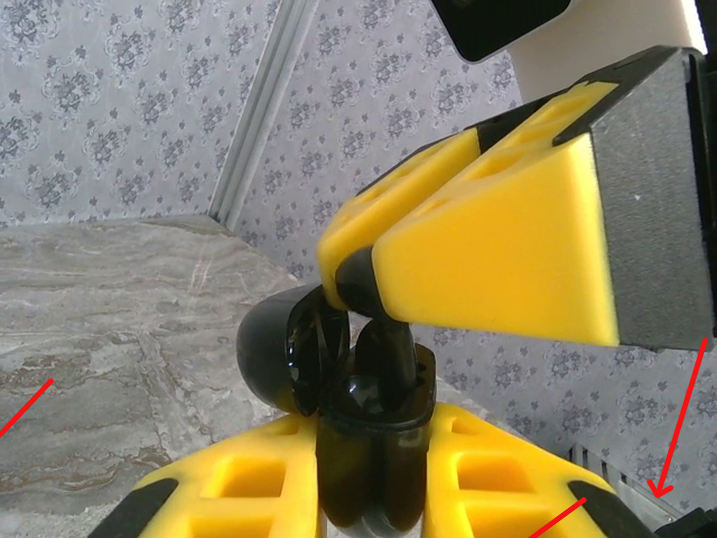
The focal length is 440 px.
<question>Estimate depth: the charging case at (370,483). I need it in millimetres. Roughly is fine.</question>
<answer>67</answer>
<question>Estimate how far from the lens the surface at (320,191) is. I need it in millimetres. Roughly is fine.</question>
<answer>775</answer>
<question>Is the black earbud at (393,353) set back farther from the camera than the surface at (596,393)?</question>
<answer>No.</answer>
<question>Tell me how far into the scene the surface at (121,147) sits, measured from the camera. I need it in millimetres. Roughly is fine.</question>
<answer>613</answer>
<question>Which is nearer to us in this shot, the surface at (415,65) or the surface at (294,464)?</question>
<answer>surface at (294,464)</answer>
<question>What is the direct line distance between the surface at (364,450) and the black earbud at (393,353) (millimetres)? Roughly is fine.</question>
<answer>17</answer>
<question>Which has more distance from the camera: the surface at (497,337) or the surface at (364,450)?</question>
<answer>surface at (497,337)</answer>
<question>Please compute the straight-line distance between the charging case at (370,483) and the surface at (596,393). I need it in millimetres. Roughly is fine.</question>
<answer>668</answer>
